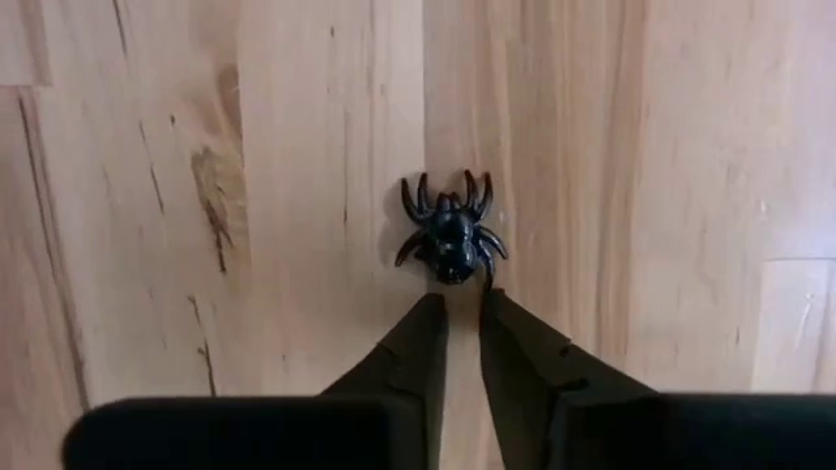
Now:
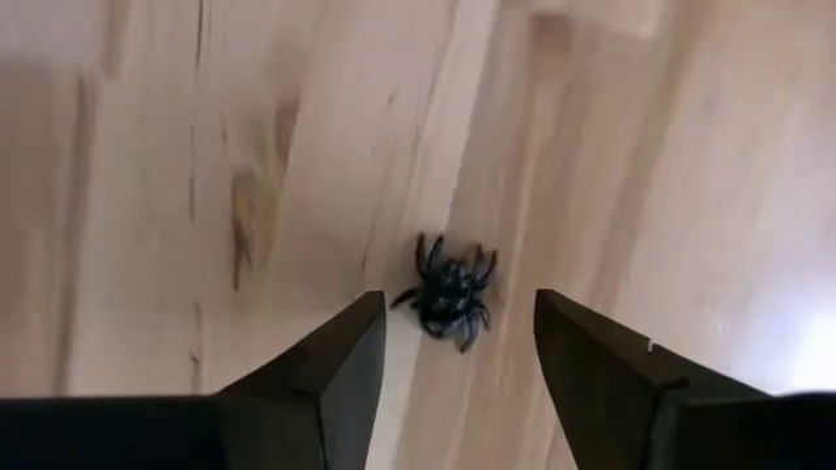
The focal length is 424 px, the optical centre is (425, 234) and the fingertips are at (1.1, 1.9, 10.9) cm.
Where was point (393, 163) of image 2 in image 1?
[351, 104]
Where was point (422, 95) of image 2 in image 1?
[365, 21]
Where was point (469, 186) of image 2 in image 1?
[439, 112]
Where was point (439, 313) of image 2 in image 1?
[448, 256]
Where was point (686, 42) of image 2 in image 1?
out of view
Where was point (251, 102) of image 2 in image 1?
[190, 77]
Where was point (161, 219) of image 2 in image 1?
[133, 221]
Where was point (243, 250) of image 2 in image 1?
[220, 229]
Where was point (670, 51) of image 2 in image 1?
out of view
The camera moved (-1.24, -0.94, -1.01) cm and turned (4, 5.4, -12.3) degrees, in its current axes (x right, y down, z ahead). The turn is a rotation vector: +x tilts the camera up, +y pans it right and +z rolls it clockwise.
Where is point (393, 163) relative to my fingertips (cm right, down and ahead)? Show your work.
In image 1: (351, 104)
Lens distortion: small
Corrected for the turn = (351, 104) rotated by (-4, -5.4, 12.3) degrees = (338, 117)
Shift in x = 338 - 393 = -55 px
Pixels from centre = 338 - 425 = -87 px
Depth = (focal length * move right - pixels from centre * move ahead) / shift = (424 * (-1.24) - (-87) * (-1.01)) / (-55) = (-525.76 - 87.87) / (-55) = -613.63 / (-55) = 11.2 cm
Right of the camera = (x - centre x) * depth / focal length = (393 - 425) * 11.2 / 424 = -0.8 cm
Down from the camera = (y - centre y) * depth / focal length = (163 - 234) * 11.2 / 424 = -1.9 cm
From the fingertips = (right, down, depth) - fingertips = (-0.8, -1.9, 11.2) - (1.1, 1.9, 10.9) = (-1.9, -3.8, 0.3) cm
Between the fingers? no
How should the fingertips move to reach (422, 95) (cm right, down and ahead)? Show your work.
In image 1: (365, 21)
Lens distortion: small
Corrected for the turn = (365, 21) rotated by (-4, -5.4, 12.3) degrees = (370, 42)
Shift in y = 42 - 95 = -53 px
Pixels from centre = 42 - 234 = -192 px
Depth = (focal length * move down - pixels from centre * move ahead) / shift = (424 * (-0.94) - (-192) * (-1.01)) / (-53) = (-398.56 - 193.92) / (-53) = -592.48 / (-53) = 11.2 cm
Right of the camera = (x - centre x) * depth / focal length = (422 - 425) * 11.2 / 424 = -0.1 cm
Down from the camera = (y - centre y) * depth / focal length = (95 - 234) * 11.2 / 424 = -3.7 cm
From the fingertips = (right, down, depth) - fingertips = (-0.1, -3.7, 11.2) - (1.1, 1.9, 10.9) = (-1.2, -5.6, 0.3) cm
Between the fingers? no
